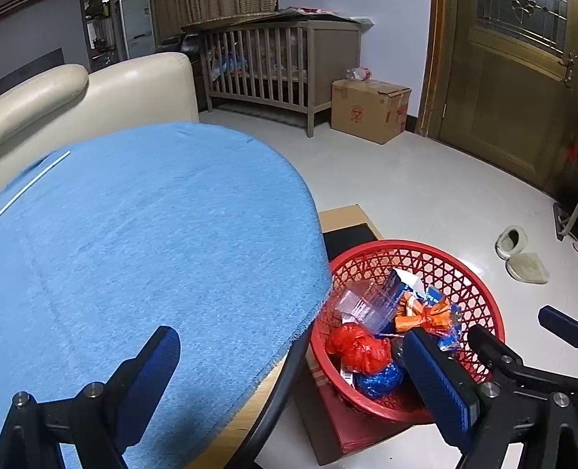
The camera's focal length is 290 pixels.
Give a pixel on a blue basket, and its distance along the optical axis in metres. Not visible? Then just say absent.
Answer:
absent
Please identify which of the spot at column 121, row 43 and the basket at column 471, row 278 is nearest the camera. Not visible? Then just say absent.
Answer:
The basket at column 471, row 278.
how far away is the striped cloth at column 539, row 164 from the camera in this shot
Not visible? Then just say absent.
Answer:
absent
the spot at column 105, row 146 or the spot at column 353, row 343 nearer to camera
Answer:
The spot at column 353, row 343.
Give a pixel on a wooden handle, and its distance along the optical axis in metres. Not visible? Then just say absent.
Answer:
absent
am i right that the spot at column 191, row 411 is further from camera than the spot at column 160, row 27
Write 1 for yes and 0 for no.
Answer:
0
